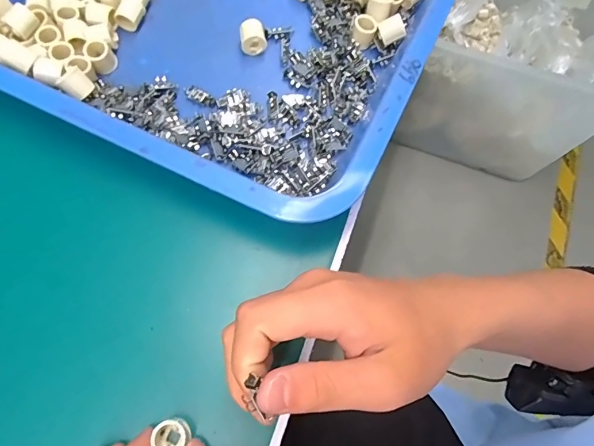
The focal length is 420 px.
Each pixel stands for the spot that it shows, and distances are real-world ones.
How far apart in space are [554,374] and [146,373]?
0.300 metres

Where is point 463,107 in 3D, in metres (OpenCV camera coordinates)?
(0.397, -0.275, 1.016)

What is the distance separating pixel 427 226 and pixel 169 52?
954 millimetres

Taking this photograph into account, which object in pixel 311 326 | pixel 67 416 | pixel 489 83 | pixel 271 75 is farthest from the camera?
pixel 489 83

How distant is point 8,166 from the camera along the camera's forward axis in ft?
1.027

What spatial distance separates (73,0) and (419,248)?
99.4 centimetres

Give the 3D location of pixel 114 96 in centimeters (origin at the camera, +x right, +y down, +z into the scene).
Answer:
(-13.8, -9.5, 31.0)

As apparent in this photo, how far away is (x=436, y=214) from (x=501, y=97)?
34.2 cm

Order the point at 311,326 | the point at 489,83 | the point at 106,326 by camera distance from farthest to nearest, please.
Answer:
the point at 489,83 → the point at 106,326 → the point at 311,326

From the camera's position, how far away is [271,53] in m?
0.341

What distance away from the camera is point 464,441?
397 mm

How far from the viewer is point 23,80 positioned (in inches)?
11.25

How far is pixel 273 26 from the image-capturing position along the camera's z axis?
0.351 m

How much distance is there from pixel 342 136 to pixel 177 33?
16.7cm

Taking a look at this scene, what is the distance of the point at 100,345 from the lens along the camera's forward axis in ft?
0.938

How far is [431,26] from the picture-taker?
32.7 cm

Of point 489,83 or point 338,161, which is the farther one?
point 489,83

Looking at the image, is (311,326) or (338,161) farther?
(338,161)

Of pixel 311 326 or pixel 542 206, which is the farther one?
pixel 542 206

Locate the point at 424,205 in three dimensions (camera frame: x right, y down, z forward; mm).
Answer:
(352, -48, 1168)

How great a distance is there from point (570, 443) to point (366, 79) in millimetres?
308

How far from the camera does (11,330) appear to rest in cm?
26.3

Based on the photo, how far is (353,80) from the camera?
0.335 meters
